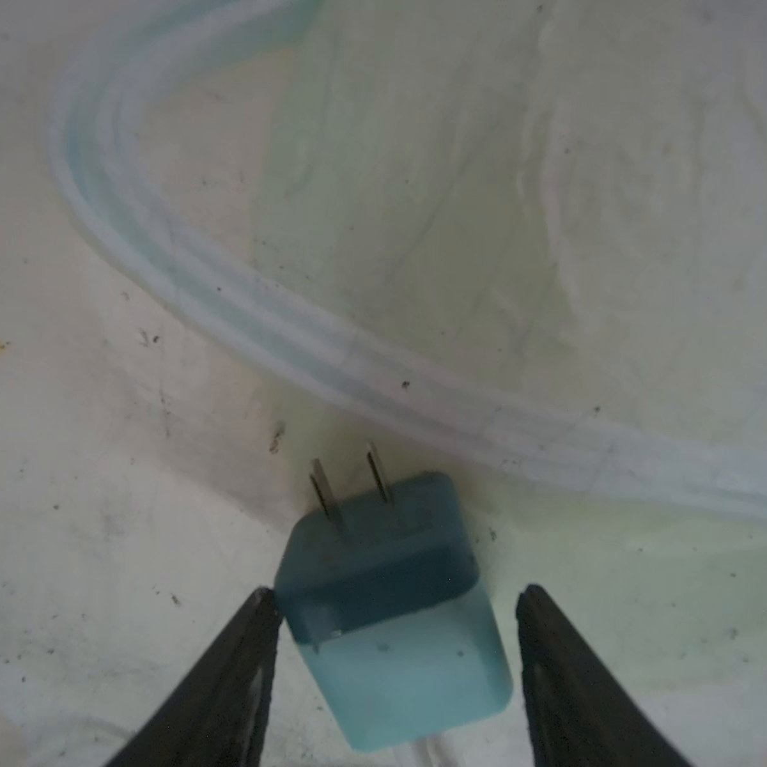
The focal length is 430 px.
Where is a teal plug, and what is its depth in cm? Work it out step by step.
Location: (379, 587)
Edges: (288, 624), (477, 565)
Span in the image = sqrt((477 - 288)^2 + (624 - 565)^2) = 198 px
Actual span: about 3.9 cm
Depth = focal length * actual span / span in the image = 430 * 3.9 / 198 = 8.5 cm
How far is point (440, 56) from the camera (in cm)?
8.8
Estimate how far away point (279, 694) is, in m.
0.12
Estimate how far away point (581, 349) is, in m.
0.10
